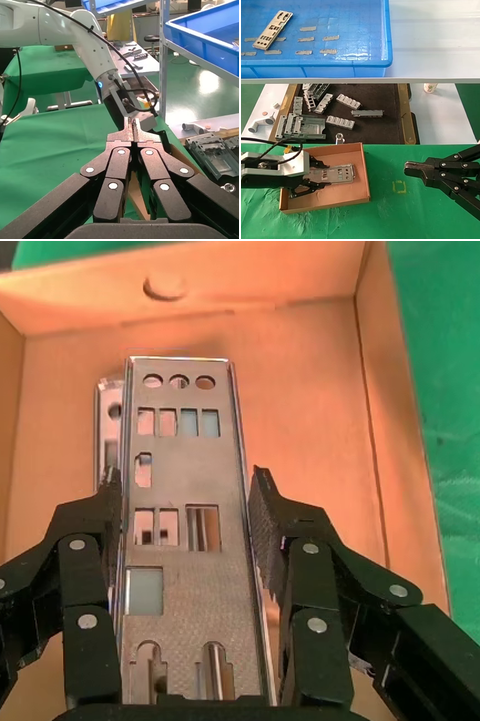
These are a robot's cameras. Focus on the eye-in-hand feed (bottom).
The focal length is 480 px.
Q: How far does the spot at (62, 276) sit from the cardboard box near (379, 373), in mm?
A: ~164 millimeters
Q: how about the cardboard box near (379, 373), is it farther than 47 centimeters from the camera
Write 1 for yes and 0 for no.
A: 0
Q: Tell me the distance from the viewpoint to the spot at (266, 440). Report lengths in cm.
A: ~24.1 centimeters
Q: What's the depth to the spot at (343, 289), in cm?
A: ~25.9 centimeters
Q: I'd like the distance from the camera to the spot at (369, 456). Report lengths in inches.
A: ~9.3 inches
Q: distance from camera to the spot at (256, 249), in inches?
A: ~9.1 inches
